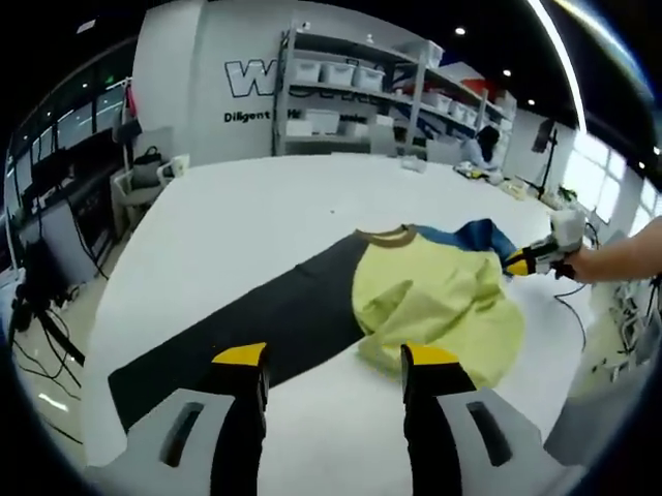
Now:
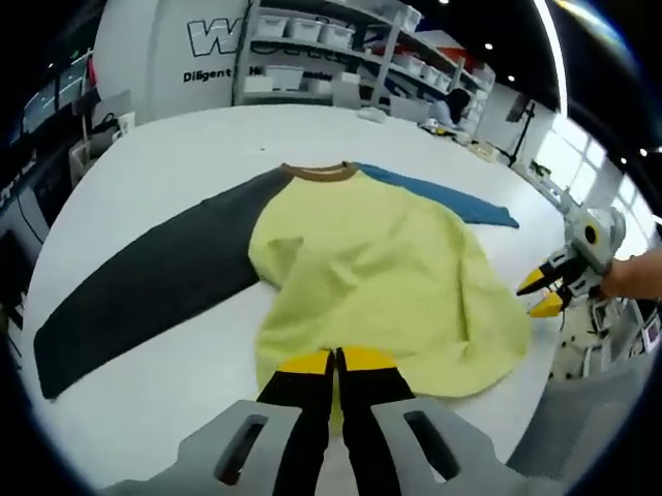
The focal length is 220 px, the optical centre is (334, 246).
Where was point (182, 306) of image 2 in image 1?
[305, 355]
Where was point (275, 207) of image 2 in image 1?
[363, 271]
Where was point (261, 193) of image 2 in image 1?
[348, 259]
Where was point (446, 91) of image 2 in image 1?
[473, 126]
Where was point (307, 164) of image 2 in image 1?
[372, 226]
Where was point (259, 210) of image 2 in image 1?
[351, 274]
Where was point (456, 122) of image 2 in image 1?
[488, 160]
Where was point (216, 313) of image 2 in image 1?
[335, 359]
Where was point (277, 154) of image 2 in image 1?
[347, 217]
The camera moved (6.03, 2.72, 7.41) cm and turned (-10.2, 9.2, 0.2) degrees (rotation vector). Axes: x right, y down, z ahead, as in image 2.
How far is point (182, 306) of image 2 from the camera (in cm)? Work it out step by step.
In image 1: (305, 355)
Lens distortion: too large to triangulate
Depth by eye ≈ 14.3 cm
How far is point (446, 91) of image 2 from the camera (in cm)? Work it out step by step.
In image 1: (473, 126)
Lens distortion: too large to triangulate
Depth by eye ≈ 246.8 cm
